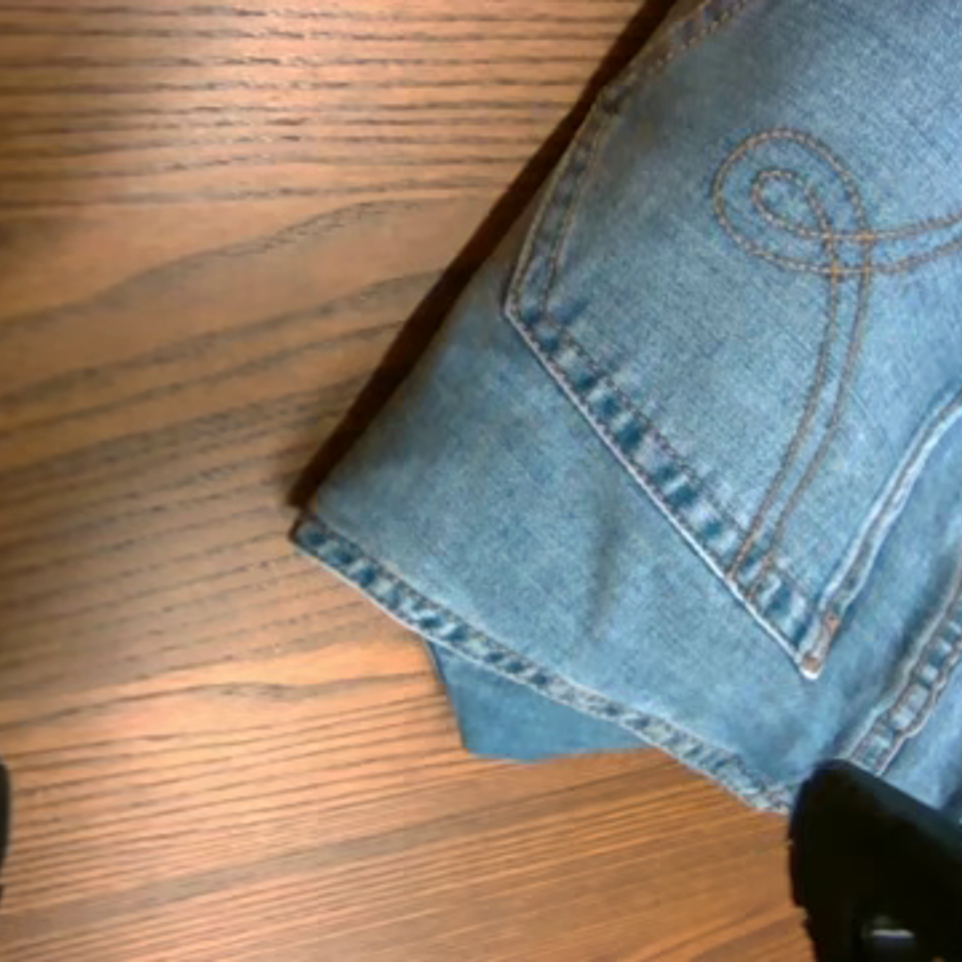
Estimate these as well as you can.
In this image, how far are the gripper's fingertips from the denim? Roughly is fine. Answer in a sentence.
It measures 136 mm.
